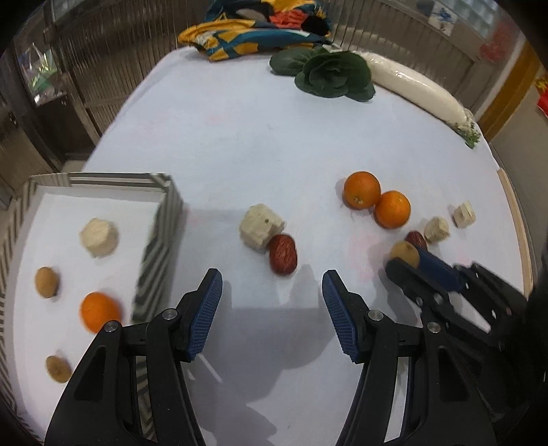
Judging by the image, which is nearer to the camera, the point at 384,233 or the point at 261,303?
the point at 261,303

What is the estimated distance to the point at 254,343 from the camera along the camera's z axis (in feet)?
0.41

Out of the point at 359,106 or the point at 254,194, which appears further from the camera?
the point at 359,106

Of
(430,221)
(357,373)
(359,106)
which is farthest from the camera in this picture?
(359,106)

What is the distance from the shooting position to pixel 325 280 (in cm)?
11.4

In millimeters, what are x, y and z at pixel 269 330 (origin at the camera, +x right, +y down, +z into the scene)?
(-1, 71, 129)

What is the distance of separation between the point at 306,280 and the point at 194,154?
0.496 feet

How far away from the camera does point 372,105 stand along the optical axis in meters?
0.26

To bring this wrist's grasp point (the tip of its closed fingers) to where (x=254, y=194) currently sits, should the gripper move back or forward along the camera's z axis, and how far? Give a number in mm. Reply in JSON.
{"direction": "forward", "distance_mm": 42}

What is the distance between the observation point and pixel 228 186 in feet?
0.57

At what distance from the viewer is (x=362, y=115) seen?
245mm

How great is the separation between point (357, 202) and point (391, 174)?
0.272ft

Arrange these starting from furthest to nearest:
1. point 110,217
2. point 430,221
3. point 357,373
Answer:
point 430,221
point 110,217
point 357,373

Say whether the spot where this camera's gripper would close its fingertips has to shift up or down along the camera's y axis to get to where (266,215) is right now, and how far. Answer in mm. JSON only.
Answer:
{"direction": "up", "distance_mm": 40}

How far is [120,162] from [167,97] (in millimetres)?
123

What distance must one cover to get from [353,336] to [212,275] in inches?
3.03

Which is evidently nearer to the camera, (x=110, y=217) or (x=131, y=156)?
(x=110, y=217)

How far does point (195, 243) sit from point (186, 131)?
129mm

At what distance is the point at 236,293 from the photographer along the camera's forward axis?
0.451 feet

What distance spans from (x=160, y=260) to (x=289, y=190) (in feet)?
0.38

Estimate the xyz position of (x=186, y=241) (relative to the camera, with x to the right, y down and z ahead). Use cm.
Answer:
(-6.3, 1.3, 15.0)

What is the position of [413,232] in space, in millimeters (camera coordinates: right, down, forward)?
(128, 7, 158)

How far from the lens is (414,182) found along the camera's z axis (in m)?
0.20

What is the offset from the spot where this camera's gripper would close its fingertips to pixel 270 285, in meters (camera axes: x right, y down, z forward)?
(0.000, 0.008, 0.012)

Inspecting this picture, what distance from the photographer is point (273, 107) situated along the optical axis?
0.23 metres

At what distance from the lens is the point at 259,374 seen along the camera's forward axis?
0.11 m

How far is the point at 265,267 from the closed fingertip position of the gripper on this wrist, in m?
0.02
